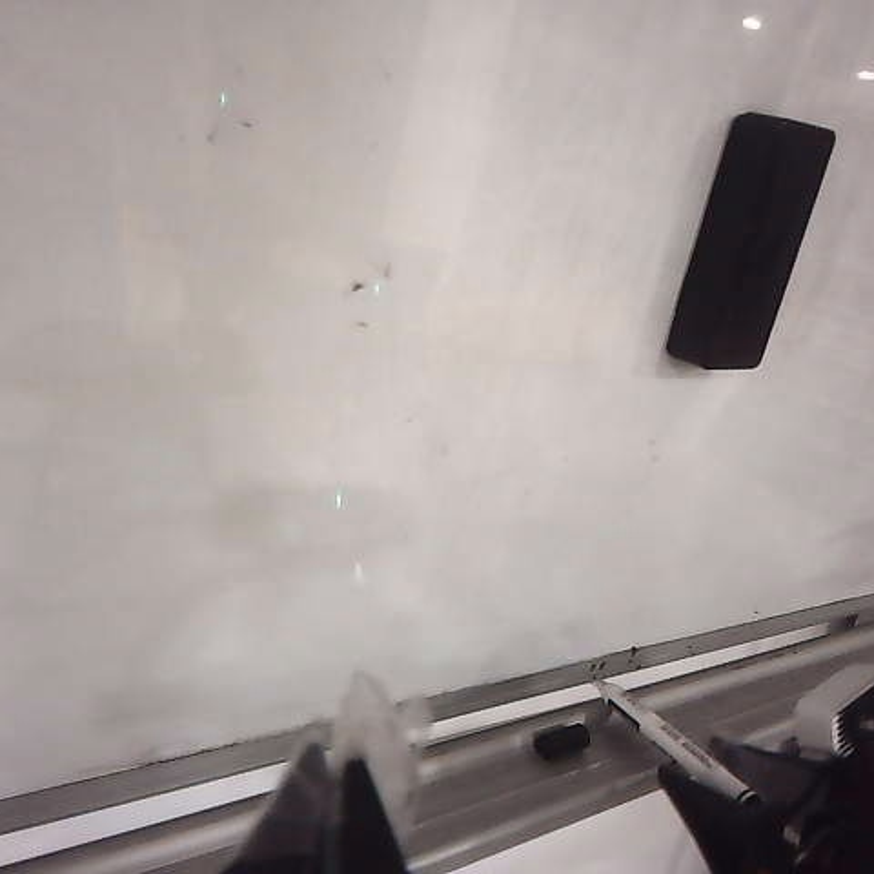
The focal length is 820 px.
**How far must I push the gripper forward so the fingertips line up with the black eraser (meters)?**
0.344 m

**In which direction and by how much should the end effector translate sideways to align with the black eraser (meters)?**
0.176 m to the right

